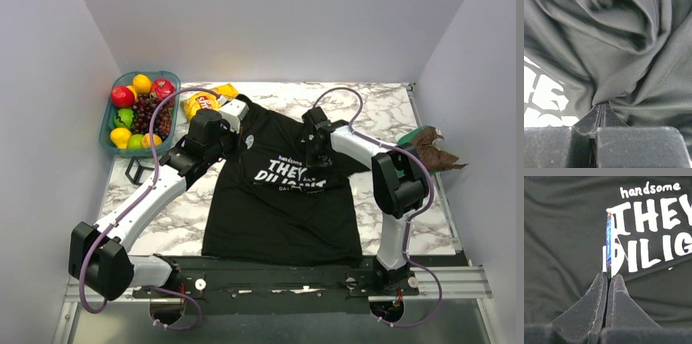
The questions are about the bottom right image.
Prompt: Let me know the depth of pixel (617, 189). Use cm. No need to be exact. Return JSON.
Response: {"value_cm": 37}

Prompt: Where along the depth axis is pixel (541, 316), counting from the camera? Use cm. No need to be exact. Return JSON.
Response: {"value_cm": 34}

Prompt: How much distance separates the camera from pixel (570, 265)? Use cm. No need to be exact. Return JSON.
Response: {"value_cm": 35}

Prompt: How far away does pixel (537, 287) sit from the point where this was shot? Use cm. No need to be exact. Return JSON.
Response: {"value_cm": 34}

Prompt: What's the distance to pixel (636, 238) from the camera position? Use cm. No need to be exact. Return JSON.
Response: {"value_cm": 36}

Prompt: distance from camera to pixel (525, 320)? Use cm. No need to be exact. Return JSON.
Response: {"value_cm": 33}

Prompt: Calculate the distance from pixel (617, 189) to pixel (570, 265). Use cm. No need to be exact. Return JSON.
Response: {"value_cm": 13}

